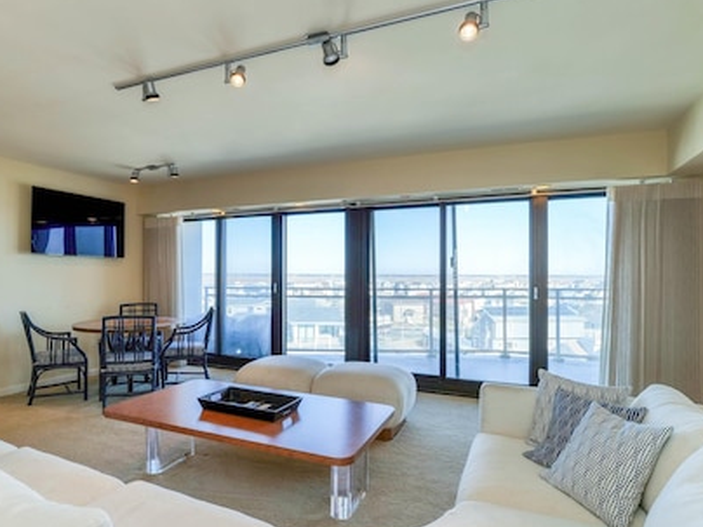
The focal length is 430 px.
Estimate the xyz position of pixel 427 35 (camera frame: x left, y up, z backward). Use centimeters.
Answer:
(-37, 115, -228)

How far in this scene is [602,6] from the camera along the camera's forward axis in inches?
82.7

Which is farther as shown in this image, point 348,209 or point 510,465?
point 348,209

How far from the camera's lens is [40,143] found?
3.76 m

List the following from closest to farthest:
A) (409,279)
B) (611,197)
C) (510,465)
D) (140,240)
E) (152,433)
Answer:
(510,465), (152,433), (611,197), (409,279), (140,240)

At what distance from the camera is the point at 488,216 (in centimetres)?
468

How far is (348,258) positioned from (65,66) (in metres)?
3.28

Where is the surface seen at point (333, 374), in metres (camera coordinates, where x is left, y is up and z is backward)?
(0.17, -0.90, -3.48)

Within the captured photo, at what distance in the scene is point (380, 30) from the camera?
7.31 feet

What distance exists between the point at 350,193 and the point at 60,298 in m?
3.56

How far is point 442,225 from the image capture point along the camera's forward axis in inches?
189

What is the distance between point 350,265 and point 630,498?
3661 mm

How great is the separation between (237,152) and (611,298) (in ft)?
12.0

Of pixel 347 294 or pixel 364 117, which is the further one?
pixel 347 294

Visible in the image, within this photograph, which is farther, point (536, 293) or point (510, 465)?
point (536, 293)

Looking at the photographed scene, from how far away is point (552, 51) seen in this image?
2490 millimetres

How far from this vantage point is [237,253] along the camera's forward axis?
571 centimetres

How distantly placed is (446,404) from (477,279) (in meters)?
1.33

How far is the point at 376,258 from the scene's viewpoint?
4993 mm

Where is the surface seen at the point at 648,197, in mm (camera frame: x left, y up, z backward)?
(-2427, 541, -3890)

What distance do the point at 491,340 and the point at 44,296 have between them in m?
4.93

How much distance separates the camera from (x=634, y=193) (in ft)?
12.9

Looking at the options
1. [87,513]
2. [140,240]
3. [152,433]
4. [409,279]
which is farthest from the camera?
[140,240]
